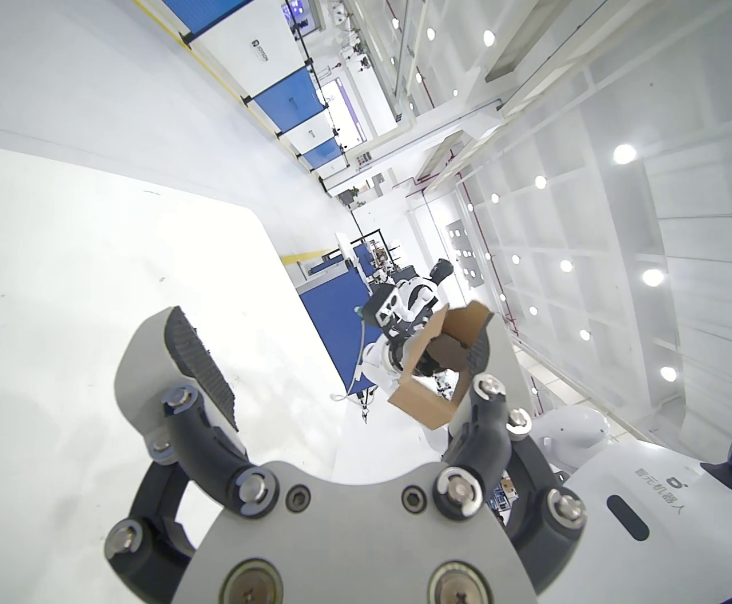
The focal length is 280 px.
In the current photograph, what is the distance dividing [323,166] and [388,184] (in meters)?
1.61

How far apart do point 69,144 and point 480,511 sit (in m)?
1.68

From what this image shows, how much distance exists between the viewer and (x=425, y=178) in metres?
6.71

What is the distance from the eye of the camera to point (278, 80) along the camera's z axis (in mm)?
3788

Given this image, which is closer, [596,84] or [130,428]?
[130,428]

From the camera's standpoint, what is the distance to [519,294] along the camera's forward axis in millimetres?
6275

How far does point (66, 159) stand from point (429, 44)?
6514mm

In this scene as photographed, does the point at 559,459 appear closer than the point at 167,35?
Yes

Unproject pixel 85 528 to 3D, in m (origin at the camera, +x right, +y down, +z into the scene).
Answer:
(-0.191, 0.154, 0.170)

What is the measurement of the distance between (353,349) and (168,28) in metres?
3.52

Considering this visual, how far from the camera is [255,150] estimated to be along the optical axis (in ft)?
11.27

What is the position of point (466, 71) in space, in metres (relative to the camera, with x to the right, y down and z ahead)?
(1.892, -4.075, 4.466)

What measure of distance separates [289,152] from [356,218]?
83.73 inches

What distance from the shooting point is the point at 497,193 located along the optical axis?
5.70 metres

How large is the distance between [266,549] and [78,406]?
255mm

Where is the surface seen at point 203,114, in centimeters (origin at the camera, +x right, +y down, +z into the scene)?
(-138.2, -176.3, 237.0)

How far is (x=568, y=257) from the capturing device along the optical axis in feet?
14.76

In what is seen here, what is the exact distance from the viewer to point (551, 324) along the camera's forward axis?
5.60 m

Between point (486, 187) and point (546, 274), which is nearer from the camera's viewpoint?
point (546, 274)

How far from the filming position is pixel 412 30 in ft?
15.66

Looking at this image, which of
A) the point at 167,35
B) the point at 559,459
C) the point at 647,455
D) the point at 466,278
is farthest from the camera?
the point at 466,278

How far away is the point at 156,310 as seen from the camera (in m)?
0.32

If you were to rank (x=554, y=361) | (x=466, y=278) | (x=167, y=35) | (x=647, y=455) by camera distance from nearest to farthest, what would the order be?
1. (x=647, y=455)
2. (x=167, y=35)
3. (x=554, y=361)
4. (x=466, y=278)
